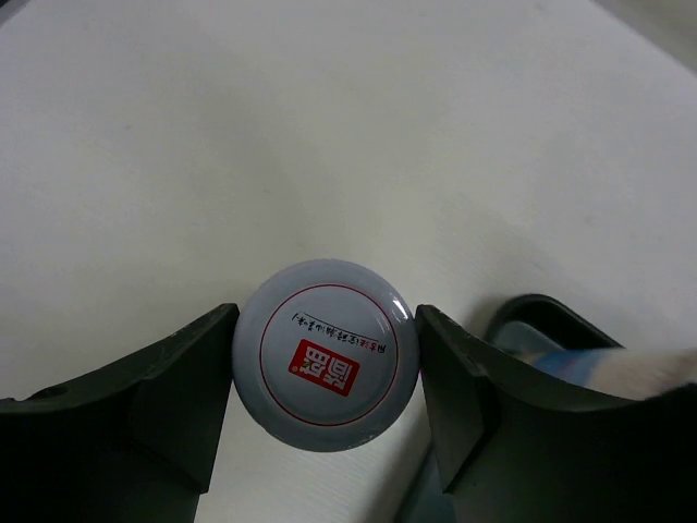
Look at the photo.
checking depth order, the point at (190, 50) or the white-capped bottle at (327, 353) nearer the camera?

the white-capped bottle at (327, 353)

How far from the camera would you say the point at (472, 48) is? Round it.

35 centimeters

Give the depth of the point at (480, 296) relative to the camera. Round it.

30 centimeters

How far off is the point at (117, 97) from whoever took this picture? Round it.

28 centimeters

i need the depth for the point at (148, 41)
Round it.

29 centimeters

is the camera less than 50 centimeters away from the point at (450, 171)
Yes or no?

yes

